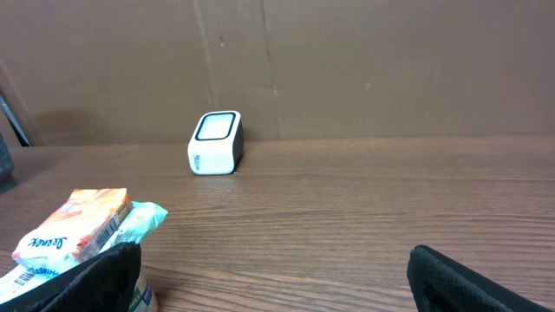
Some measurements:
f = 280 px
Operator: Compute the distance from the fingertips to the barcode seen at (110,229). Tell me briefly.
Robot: 0.197 m from the fingertips.
